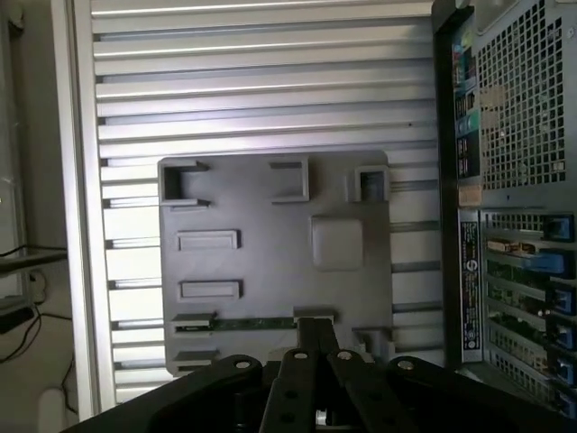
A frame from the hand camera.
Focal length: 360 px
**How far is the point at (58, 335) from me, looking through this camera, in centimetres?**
About 120.9cm

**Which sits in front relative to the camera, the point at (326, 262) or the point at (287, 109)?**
The point at (326, 262)

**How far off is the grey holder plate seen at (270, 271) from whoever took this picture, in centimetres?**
About 33.4cm

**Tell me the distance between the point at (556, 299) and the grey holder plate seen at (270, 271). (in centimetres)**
About 21.7cm

